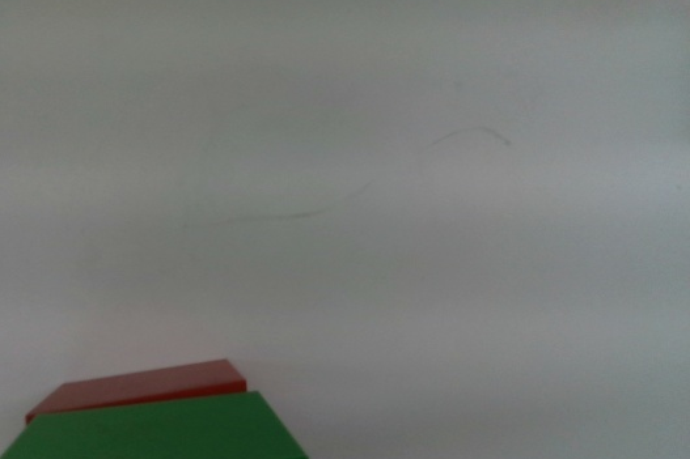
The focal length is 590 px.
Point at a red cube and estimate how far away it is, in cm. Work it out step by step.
Position in the image: (142, 387)
Edges: (40, 403), (239, 374)
Apparent size = √((239 − 40)² + (403 − 374)²) = 201 px
Real size ≈ 5.5 cm
Depth = focal length × real size ÷ apparent size = 590 × 5.5 ÷ 201 = 16.1 cm
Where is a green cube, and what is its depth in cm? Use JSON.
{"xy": [160, 434], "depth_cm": 13.0}
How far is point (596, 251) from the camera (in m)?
0.174
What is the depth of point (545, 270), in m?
0.175
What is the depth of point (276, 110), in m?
0.174
